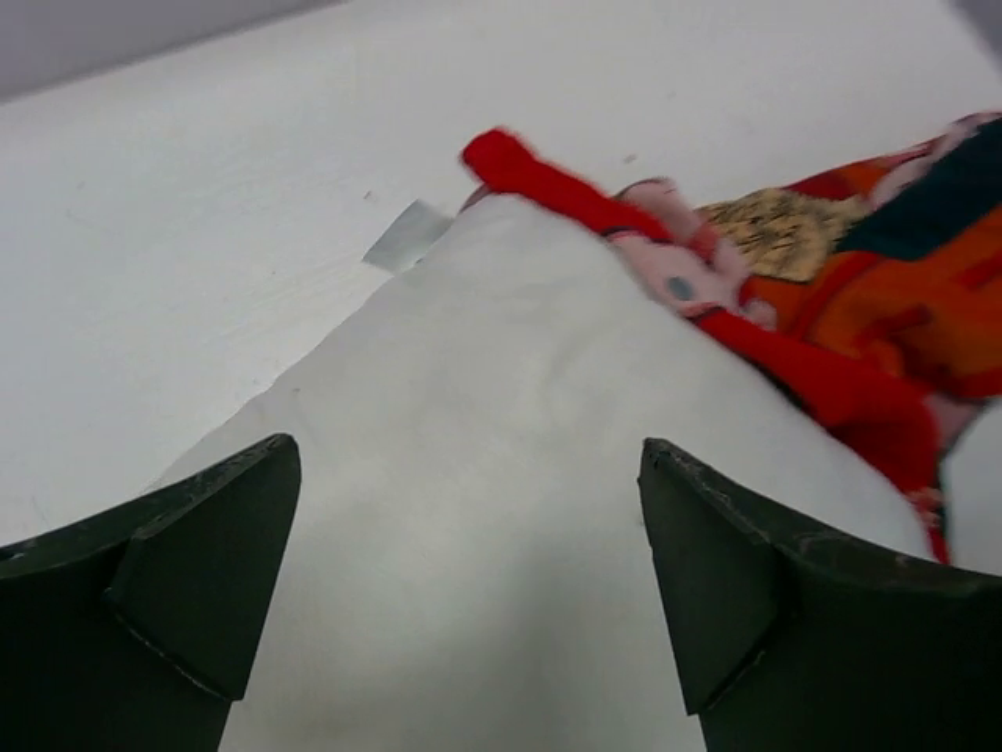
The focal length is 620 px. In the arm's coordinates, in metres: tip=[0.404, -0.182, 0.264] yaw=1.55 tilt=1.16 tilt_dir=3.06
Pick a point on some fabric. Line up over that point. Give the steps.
Fabric: at (879, 332)
Spot straight below the gripper: (444, 484)
Offset right in the image ≈ 0.301 m
Offset up in the image ≈ 0.121 m
Image right, in the arm's axes = (cos(yaw), sin(yaw)) = (cos(1.55), sin(1.55)) = (0.021, 1.000)
Image up, in the arm's axes = (-sin(yaw), cos(yaw)) = (-1.000, 0.021)
Move = offset right × image right + offset up × image up = 0.301 × (0.021, 1.000) + 0.121 × (-1.000, 0.021) = (-0.115, 0.304) m
Target = tip + move = (0.404, -0.182) + (-0.115, 0.304) = (0.289, 0.122) m
Distance to move = √((-0.115)² + 0.304²) = 0.325 m
Lined up before moving (within 0.02 m)? 0.325 ≥ 0.02, so no
